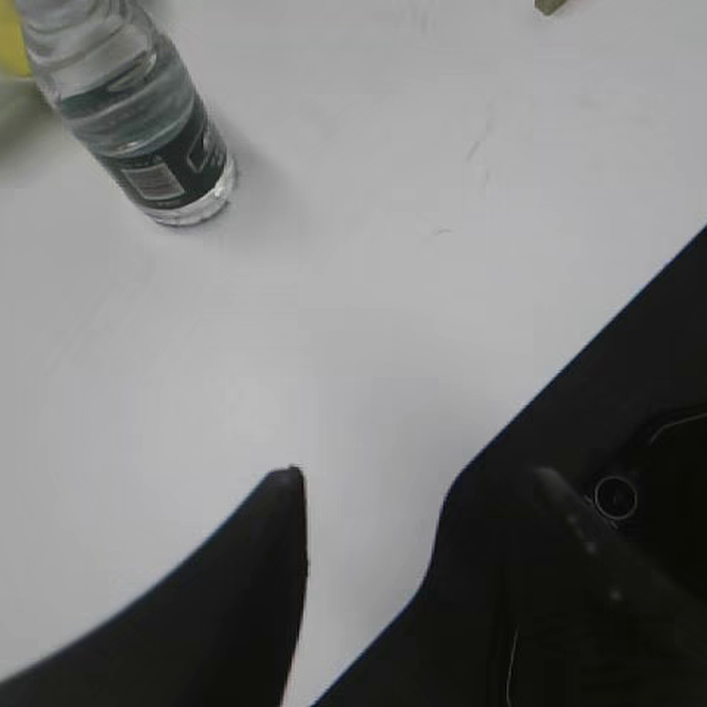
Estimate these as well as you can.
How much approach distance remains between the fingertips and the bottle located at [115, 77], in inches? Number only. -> 8.1
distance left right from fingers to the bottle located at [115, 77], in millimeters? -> left: 113
